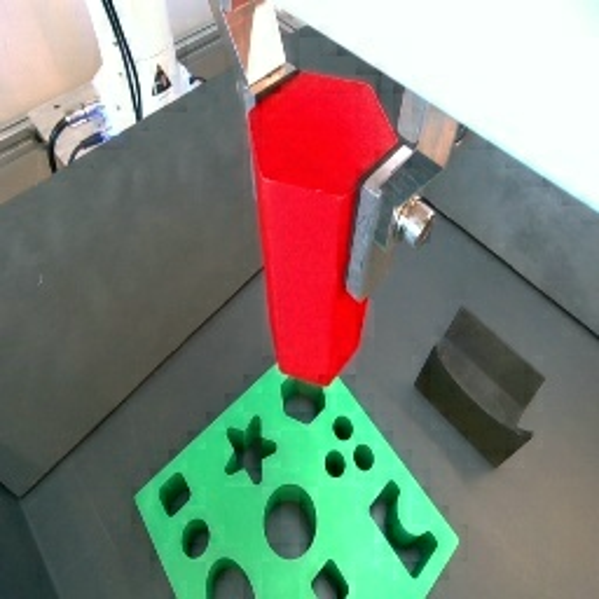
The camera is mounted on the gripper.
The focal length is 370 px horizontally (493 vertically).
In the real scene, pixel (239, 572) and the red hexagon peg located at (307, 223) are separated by 34 cm, point to point.
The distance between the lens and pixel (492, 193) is 66 cm.
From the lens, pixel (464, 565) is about 39 cm away.
